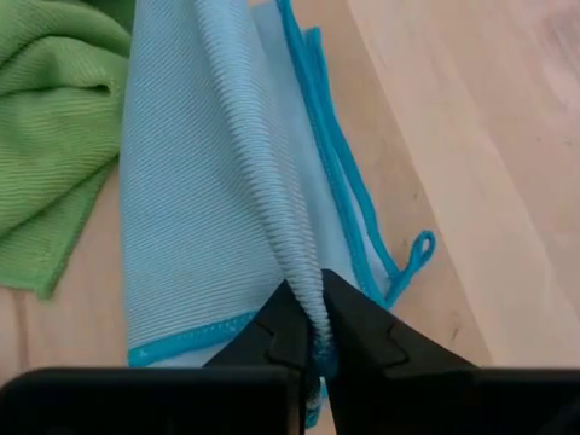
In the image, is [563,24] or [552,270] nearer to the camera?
[552,270]

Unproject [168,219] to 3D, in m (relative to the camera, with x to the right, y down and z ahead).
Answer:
(-0.039, 0.001, 0.124)

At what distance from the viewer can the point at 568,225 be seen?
7.63 inches

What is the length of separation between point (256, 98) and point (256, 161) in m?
0.016

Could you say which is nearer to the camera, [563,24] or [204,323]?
[204,323]

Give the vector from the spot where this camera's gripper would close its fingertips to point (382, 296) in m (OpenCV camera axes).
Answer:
(0.034, 0.015, 0.060)

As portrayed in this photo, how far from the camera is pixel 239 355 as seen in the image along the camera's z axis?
0.199ft

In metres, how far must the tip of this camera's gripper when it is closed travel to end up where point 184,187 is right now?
0.051

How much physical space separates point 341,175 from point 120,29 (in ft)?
0.409

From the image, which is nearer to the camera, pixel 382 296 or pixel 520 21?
pixel 382 296

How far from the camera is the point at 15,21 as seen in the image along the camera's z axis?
0.506 ft

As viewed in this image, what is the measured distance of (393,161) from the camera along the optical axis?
0.196 m

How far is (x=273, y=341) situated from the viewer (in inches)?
2.57

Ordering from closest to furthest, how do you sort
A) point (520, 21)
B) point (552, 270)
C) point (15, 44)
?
point (15, 44) → point (552, 270) → point (520, 21)

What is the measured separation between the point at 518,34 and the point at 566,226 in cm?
11.5

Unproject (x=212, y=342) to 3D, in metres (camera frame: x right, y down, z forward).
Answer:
(-0.023, 0.036, 0.112)

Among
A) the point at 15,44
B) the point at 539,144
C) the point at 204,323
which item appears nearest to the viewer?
the point at 204,323

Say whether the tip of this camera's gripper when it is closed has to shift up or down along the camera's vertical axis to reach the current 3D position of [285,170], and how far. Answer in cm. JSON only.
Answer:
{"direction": "up", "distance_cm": 3.0}

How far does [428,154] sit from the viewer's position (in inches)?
7.83

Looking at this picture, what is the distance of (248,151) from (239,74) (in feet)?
0.066

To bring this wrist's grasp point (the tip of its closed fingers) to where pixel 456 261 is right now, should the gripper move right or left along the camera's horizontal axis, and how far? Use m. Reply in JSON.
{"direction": "right", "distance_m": 0.071}

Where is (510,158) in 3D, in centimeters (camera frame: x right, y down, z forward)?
(11.1, -3.0, 20.3)

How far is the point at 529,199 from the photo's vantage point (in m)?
0.196

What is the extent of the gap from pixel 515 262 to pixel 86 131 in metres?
0.202

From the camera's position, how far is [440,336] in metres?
0.171

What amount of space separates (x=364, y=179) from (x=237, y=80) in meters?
0.109

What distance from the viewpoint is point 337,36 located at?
0.217 m
